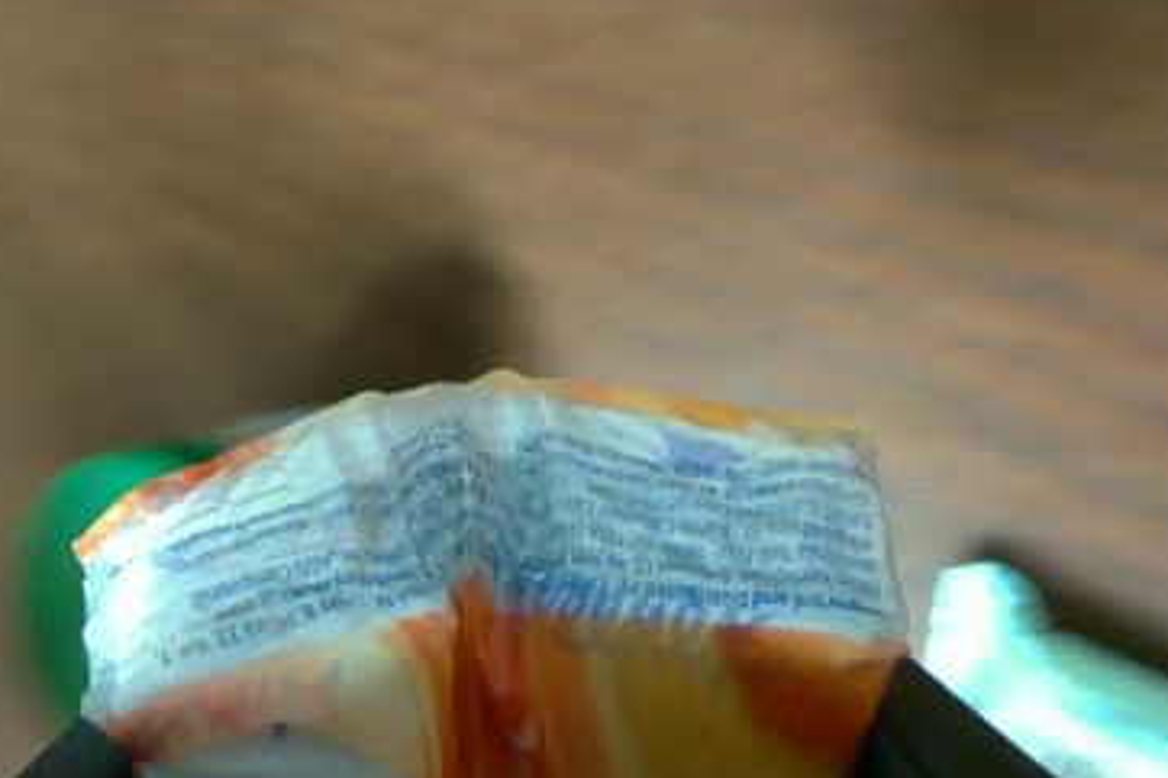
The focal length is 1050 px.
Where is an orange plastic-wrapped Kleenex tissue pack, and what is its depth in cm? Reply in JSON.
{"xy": [498, 621], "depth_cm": 6.9}
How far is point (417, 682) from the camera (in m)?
0.067
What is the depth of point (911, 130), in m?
0.217
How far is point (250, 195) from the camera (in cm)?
28.6
